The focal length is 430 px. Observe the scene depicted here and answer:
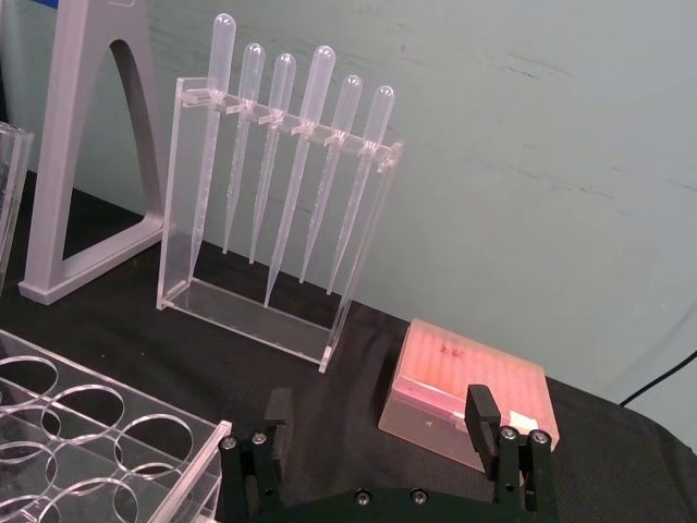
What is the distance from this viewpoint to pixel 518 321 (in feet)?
2.47

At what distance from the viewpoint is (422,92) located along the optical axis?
639 mm

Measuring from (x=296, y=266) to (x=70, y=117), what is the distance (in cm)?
56.9

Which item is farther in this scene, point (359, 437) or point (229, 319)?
point (229, 319)

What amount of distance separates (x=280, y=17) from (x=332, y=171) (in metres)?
0.47

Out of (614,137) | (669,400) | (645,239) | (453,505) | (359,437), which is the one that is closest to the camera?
(453,505)

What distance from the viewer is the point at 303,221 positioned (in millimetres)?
799

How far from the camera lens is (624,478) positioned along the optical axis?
37.0 centimetres

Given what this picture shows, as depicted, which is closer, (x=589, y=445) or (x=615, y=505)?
(x=615, y=505)

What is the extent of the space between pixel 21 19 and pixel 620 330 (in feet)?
3.88

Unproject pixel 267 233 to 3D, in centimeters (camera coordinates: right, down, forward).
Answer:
(-15.6, -5.5, 83.3)

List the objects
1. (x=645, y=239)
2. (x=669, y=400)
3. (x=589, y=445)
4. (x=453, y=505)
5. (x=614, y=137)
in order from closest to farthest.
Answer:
(x=453, y=505) → (x=589, y=445) → (x=614, y=137) → (x=645, y=239) → (x=669, y=400)

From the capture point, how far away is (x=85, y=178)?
89.2 centimetres

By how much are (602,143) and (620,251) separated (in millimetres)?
172

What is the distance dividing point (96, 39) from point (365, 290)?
592 mm

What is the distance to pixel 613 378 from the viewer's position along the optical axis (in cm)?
75.2

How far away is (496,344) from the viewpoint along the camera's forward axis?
2.564 feet

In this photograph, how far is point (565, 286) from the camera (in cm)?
69.8

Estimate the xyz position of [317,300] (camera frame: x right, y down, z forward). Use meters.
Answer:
(-0.032, 0.041, 0.460)

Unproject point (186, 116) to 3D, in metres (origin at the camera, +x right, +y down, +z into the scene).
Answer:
(-0.114, -0.103, 0.301)

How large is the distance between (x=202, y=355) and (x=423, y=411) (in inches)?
7.16

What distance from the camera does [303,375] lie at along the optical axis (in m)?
0.36
